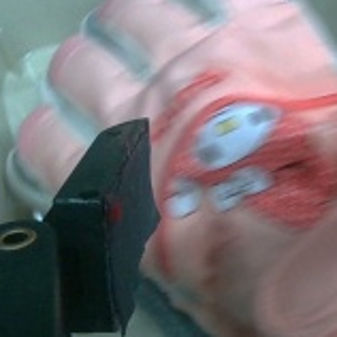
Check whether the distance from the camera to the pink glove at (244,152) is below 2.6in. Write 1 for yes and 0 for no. 0
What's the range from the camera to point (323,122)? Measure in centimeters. From where the picture was taken, point (323,122) is about 12.2cm away.
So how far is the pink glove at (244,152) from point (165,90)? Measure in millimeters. The distance of the pink glove at (244,152) from point (165,90) is about 30mm.
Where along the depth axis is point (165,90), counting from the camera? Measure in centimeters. Seen from the camera, point (165,90) lies at a depth of 13.7cm.
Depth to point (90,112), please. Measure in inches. Seen from the camera, point (90,112) lies at a depth of 6.1in.
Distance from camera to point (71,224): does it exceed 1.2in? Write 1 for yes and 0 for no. 1
